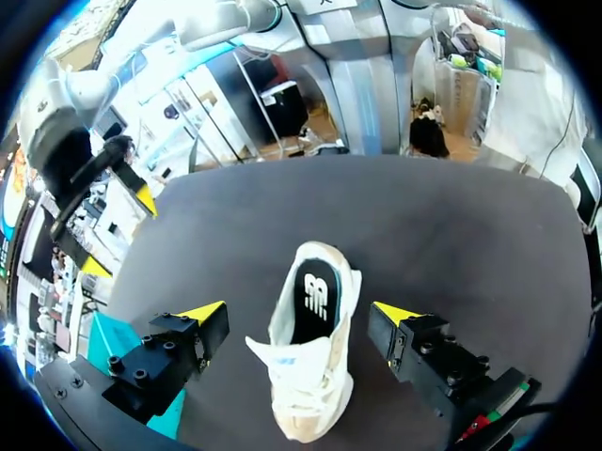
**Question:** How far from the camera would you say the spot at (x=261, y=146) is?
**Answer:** 6.7 feet

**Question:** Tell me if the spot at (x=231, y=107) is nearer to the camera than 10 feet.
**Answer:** yes

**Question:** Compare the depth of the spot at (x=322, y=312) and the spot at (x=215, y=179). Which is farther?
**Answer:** the spot at (x=215, y=179)

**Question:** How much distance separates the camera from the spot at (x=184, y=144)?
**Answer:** 10.5 feet

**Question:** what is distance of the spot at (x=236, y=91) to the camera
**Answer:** 4.9 feet

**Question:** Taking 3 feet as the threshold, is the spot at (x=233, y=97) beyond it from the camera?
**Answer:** yes

